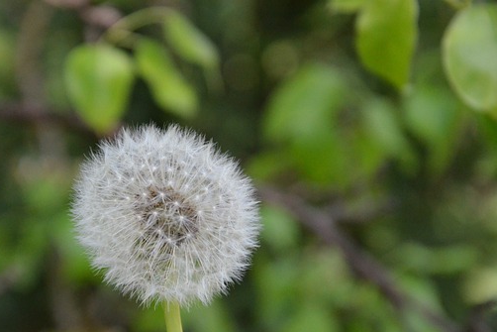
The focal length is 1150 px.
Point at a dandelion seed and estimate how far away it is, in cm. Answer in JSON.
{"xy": [165, 216], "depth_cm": 25.8}
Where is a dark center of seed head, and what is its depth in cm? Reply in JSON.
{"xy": [166, 215], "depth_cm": 25.7}
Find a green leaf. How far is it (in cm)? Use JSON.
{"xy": [310, 124], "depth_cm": 52.6}
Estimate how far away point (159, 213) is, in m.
0.26
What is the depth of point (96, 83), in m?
0.40
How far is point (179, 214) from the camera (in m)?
0.26
